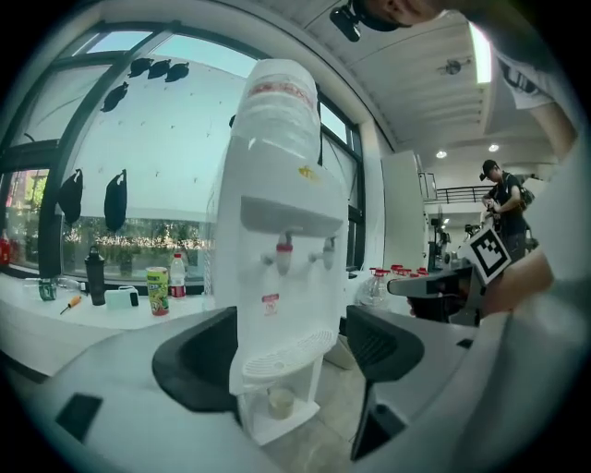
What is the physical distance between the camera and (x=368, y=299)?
942mm

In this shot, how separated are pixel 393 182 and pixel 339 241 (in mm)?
1700

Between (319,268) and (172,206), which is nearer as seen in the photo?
(319,268)

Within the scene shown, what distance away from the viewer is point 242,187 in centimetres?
17.7

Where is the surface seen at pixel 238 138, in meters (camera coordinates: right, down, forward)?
(-0.081, -0.145, 0.171)

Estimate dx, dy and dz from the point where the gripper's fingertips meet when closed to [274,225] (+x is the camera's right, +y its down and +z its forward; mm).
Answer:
(-40, -72, 116)

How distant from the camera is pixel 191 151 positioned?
62.0 centimetres

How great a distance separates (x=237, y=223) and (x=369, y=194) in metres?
1.889

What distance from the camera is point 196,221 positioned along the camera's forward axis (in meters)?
0.670

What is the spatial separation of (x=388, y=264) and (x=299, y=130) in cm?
167.7

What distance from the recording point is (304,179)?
0.243 meters

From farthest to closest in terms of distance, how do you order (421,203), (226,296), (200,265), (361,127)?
(361,127) → (421,203) → (200,265) → (226,296)

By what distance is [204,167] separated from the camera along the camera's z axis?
67.5 cm

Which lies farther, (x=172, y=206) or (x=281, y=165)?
(x=172, y=206)

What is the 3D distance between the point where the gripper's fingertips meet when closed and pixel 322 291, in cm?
21.1

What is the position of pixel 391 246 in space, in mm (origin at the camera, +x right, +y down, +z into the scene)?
(1119, 104, 1430)

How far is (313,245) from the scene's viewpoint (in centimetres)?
28.2

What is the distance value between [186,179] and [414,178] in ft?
6.845

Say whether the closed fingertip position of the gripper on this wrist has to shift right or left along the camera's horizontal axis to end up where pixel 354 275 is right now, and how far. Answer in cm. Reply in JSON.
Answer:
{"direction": "right", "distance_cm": 57.6}

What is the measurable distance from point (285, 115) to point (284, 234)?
0.290m

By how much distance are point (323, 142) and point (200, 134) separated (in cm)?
113.5

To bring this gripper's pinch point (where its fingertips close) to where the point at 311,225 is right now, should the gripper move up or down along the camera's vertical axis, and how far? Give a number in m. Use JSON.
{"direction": "up", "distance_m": 0.076}

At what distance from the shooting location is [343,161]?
1.522 meters

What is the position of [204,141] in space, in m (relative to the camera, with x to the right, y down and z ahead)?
(-0.542, -0.576, 0.658)

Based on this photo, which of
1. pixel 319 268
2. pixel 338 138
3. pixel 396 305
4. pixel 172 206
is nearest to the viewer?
pixel 319 268

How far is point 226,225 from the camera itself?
16.8 cm

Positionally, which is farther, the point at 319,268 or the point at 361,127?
the point at 361,127
